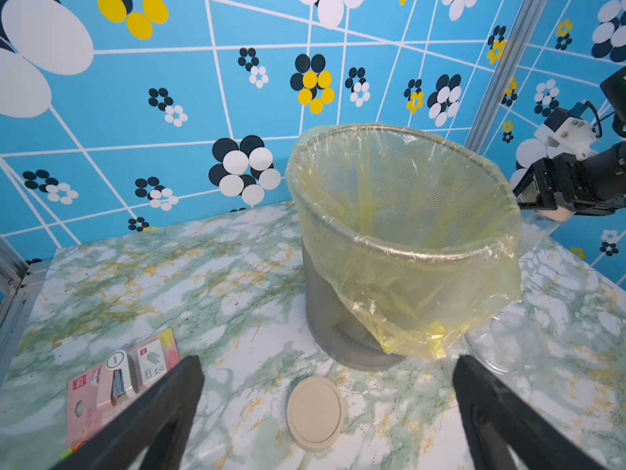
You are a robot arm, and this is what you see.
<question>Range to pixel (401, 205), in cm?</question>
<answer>The depth is 45.9cm.</answer>
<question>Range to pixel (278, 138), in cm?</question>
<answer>The depth is 60.9cm.</answer>
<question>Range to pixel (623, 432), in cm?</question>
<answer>The depth is 37.8cm.</answer>
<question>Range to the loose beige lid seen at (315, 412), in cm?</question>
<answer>The depth is 37.5cm.</answer>
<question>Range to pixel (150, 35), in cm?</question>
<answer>The depth is 41.9cm.</answer>
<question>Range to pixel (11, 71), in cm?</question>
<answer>The depth is 39.2cm.</answer>
